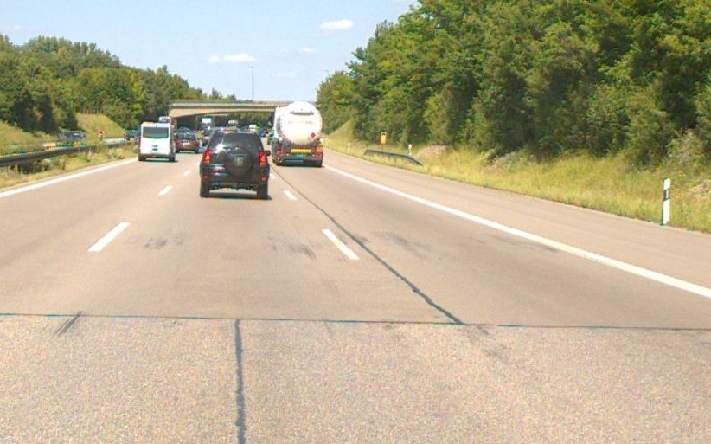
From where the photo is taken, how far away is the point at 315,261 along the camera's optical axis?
17244 millimetres

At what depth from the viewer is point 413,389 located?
860 centimetres

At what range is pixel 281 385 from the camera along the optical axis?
27.9ft

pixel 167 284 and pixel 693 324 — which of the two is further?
pixel 167 284

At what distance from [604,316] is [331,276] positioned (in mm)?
3856

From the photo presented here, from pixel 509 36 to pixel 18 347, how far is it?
56069 millimetres

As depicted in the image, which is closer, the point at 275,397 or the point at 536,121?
the point at 275,397

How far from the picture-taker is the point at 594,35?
179 ft

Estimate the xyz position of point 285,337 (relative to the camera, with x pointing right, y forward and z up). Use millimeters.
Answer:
(-519, 10449, -813)

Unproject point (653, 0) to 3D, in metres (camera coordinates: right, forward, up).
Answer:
(11.32, 53.63, 8.06)

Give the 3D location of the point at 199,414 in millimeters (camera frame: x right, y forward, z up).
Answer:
(-842, 7536, -982)

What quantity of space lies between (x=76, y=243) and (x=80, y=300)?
635 cm

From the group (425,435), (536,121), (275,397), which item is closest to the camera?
(425,435)

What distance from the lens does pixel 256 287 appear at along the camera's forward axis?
1400cm

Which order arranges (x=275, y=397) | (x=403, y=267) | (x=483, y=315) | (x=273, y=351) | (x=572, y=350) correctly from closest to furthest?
(x=275, y=397) < (x=273, y=351) < (x=572, y=350) < (x=483, y=315) < (x=403, y=267)

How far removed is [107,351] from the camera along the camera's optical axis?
958cm

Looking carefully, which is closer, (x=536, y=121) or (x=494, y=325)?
(x=494, y=325)

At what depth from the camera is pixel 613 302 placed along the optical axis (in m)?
13.7

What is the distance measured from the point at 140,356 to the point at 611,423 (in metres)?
3.38

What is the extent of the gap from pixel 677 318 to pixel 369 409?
548cm

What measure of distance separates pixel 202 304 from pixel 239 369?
3.30 m

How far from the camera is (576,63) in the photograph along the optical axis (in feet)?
191

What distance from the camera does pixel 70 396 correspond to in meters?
7.95
